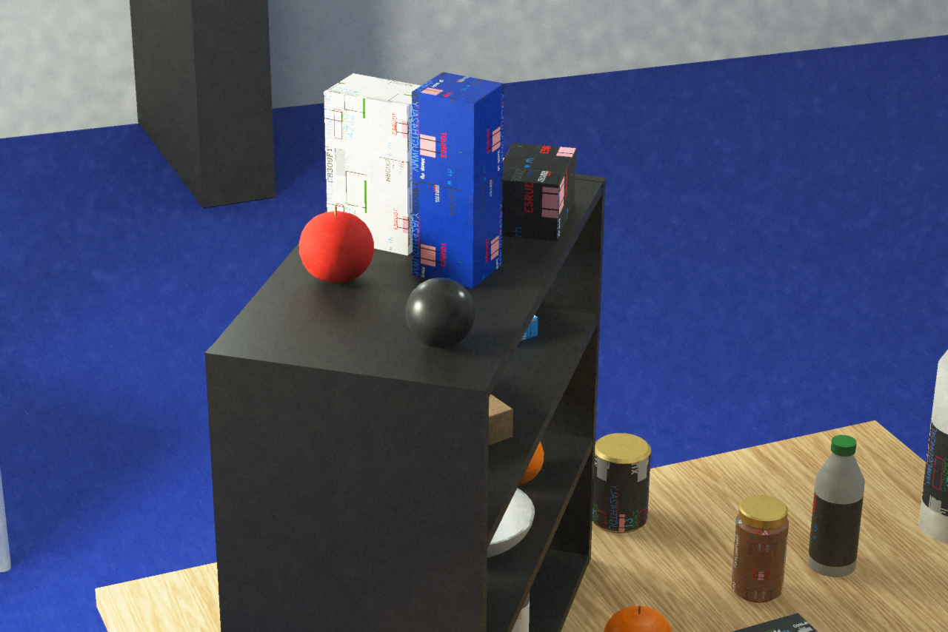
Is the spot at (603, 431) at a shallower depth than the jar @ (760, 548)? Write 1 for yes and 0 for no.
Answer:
0
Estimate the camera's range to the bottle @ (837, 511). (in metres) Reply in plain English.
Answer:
It's about 2.51 m away.
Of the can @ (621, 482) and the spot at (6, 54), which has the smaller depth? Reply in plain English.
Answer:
The can @ (621, 482) is nearer the lens.
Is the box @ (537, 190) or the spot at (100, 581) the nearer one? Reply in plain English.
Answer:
The box @ (537, 190) is closest.
